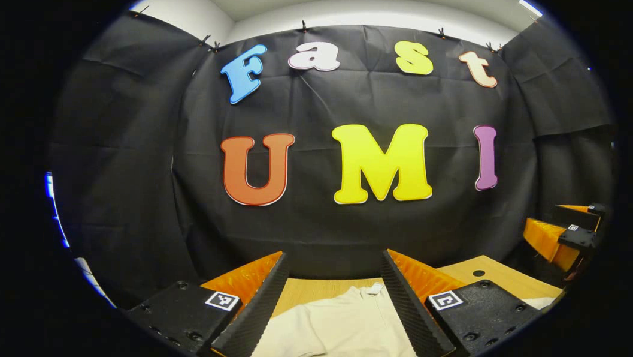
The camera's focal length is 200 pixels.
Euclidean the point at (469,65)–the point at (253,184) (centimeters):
121.6
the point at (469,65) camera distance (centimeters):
56.4
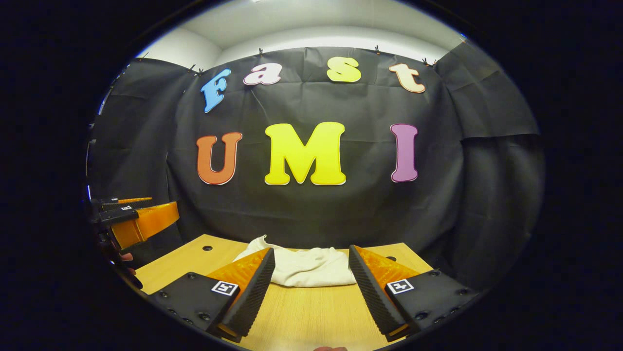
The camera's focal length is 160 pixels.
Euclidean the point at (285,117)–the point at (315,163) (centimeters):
27.8
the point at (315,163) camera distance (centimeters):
64.6
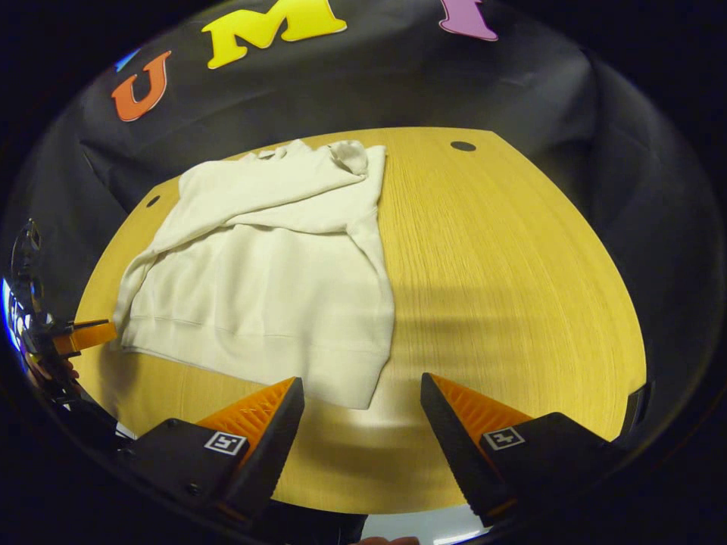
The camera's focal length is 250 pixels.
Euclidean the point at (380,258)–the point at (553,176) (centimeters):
76.3
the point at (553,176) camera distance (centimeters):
54.8
